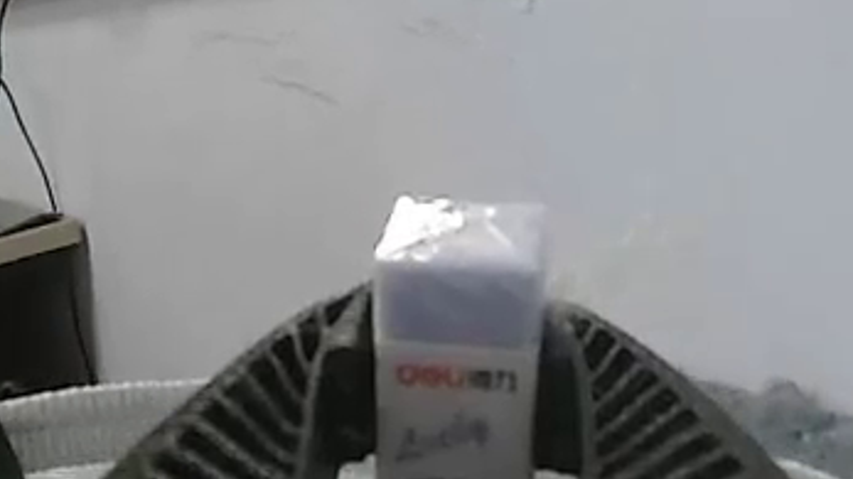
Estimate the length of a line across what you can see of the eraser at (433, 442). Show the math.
Real size ≈ 1.6 cm
Opposite edges: (377, 442), (532, 442)
Size in the image = 532 - 377 = 155 px
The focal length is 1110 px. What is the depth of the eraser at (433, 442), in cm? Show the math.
Distance from the camera = focal length × real size / size in the image = 1110 × 1.6 / 155 = 11.5 cm
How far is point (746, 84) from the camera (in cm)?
44.1
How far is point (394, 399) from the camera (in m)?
0.116
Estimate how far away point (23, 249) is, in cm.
102.0
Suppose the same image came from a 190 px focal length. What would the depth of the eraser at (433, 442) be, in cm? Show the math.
Distance from the camera = focal length × real size / size in the image = 190 × 1.6 / 155 = 2.0 cm
